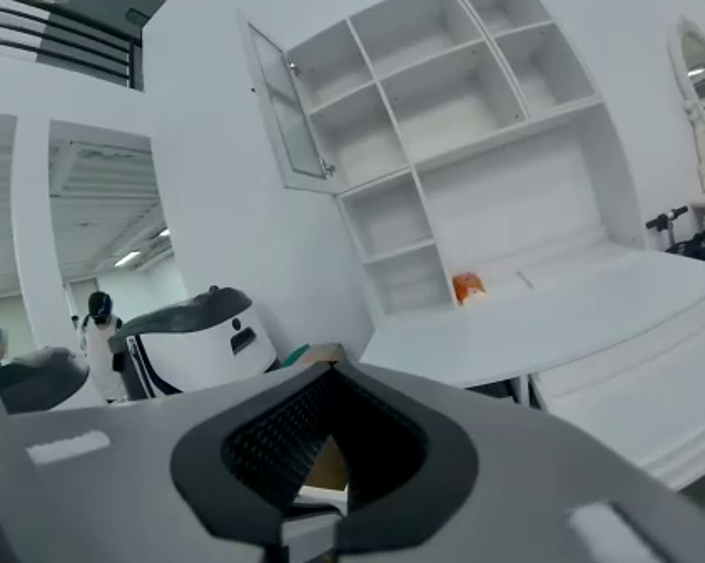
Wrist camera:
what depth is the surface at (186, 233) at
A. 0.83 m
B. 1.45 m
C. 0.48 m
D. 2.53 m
B
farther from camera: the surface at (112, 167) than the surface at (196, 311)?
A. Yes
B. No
A
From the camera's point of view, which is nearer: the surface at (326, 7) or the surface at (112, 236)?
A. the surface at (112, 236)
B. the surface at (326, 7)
B
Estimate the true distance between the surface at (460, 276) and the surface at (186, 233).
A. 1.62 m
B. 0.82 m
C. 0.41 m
A
